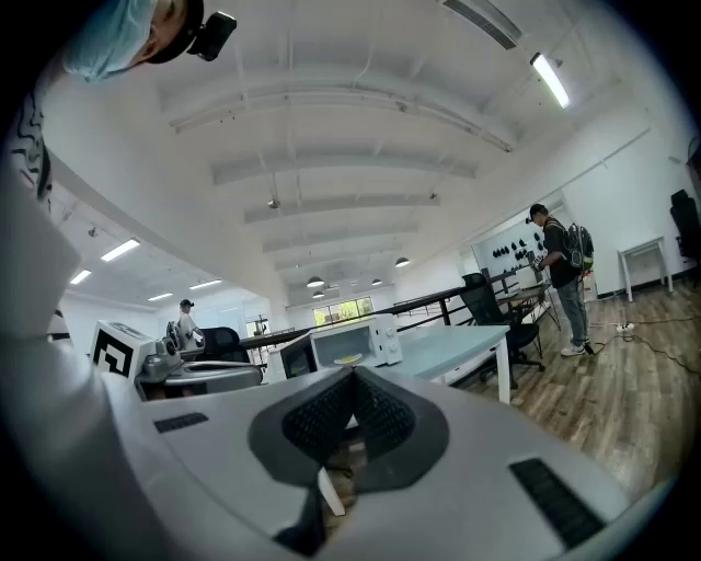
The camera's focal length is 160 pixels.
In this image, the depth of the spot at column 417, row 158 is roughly 2796 millimetres.
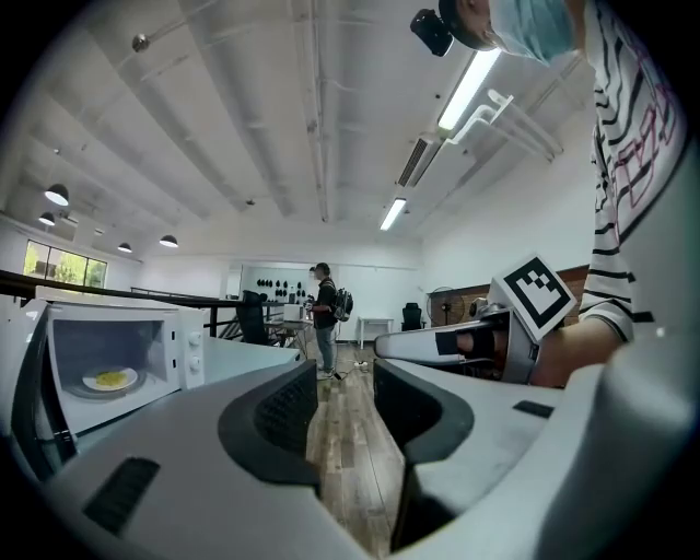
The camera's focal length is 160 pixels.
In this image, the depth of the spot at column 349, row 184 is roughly 3122 millimetres.
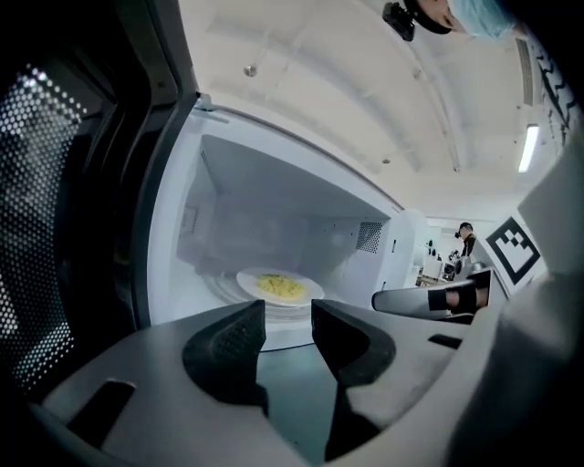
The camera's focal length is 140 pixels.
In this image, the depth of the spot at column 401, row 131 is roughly 2126 millimetres.
